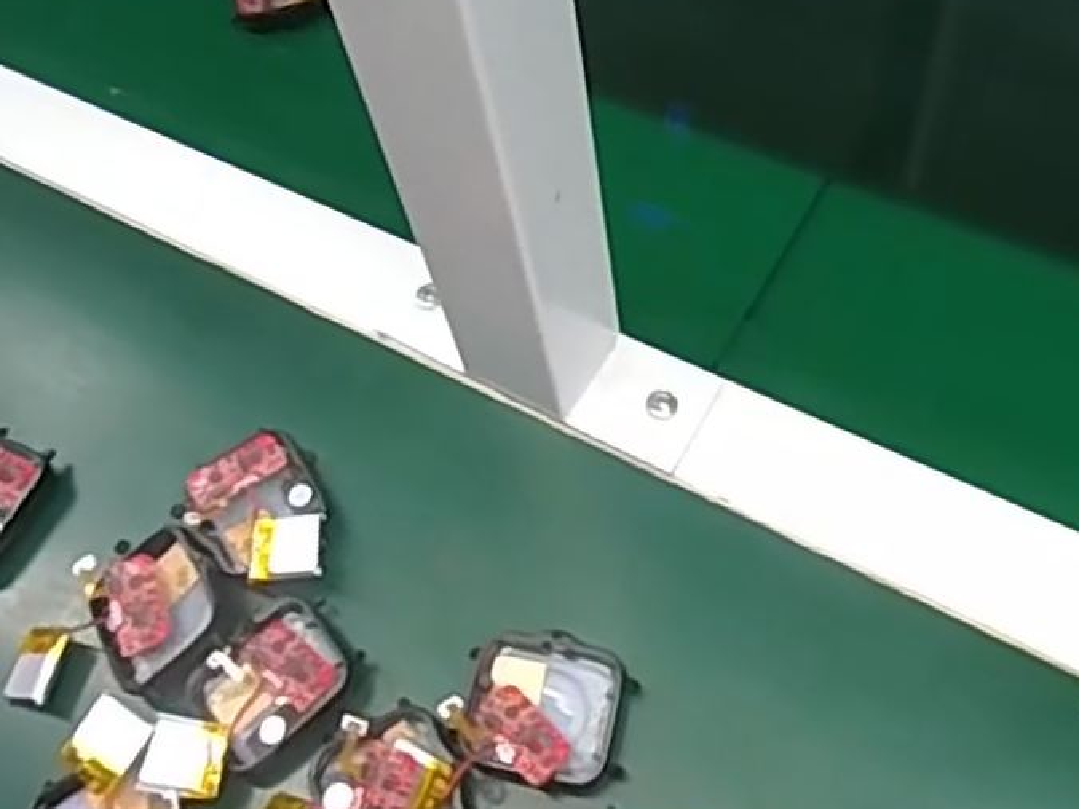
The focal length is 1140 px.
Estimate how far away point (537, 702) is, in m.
0.31
